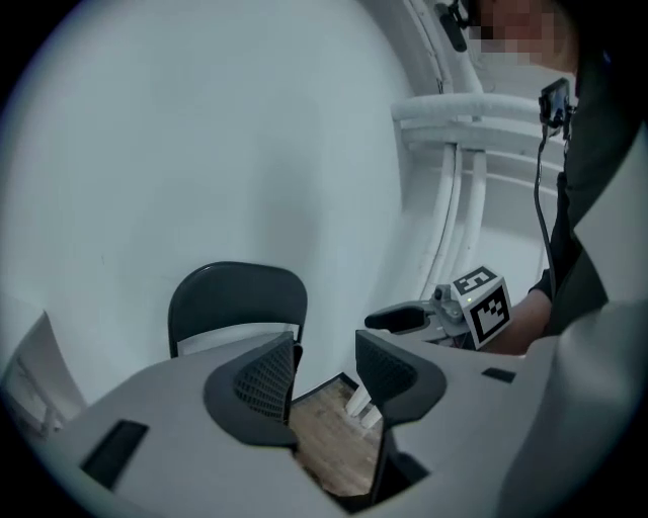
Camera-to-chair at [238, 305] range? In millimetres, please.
Around 416 millimeters
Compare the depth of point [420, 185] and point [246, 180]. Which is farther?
Point [420, 185]
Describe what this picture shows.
A wide-angle view past a gripper's grey body and black jaws shows a black-backed chair by a plain white wall, with a person at the right beside a handheld device bearing black-and-white square markers.
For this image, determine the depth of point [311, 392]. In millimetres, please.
Around 921 millimeters
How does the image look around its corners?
The corners are dark, with a rounded vignette like that of a fisheye lens.
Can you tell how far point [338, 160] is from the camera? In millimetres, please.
Around 536 millimeters
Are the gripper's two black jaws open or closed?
Open
